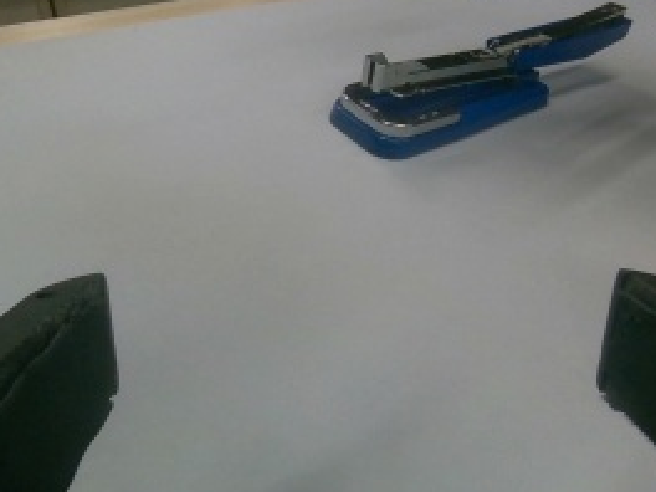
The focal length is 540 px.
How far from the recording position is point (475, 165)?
278 millimetres

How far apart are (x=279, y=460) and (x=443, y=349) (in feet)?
0.228

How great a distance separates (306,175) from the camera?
259mm

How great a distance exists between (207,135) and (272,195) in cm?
6.0

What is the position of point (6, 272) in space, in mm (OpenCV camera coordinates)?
(-121, 10, 196)

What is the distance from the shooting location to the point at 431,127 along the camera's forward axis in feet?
0.919

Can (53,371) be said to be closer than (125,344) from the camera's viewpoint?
Yes

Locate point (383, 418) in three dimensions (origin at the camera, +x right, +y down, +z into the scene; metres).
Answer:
(0.017, 0.053, 0.165)

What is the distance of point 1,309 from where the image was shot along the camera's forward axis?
0.598 ft

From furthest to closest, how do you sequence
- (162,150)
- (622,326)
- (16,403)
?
(162,150), (622,326), (16,403)

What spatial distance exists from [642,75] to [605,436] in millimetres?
311

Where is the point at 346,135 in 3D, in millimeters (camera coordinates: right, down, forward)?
(10, -59, 290)

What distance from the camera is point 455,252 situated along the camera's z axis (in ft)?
0.743

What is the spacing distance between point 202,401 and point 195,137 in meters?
0.156

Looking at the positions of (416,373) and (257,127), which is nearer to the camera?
(416,373)

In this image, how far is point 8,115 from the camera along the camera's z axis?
27.8cm

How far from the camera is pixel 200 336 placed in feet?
0.598

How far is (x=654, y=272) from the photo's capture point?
0.750 ft

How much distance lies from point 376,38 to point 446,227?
0.704ft

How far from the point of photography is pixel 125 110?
29.2 centimetres

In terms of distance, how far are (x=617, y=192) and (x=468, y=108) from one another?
87 millimetres

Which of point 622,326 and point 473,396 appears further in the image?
point 473,396

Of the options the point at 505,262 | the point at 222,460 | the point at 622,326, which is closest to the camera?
the point at 622,326
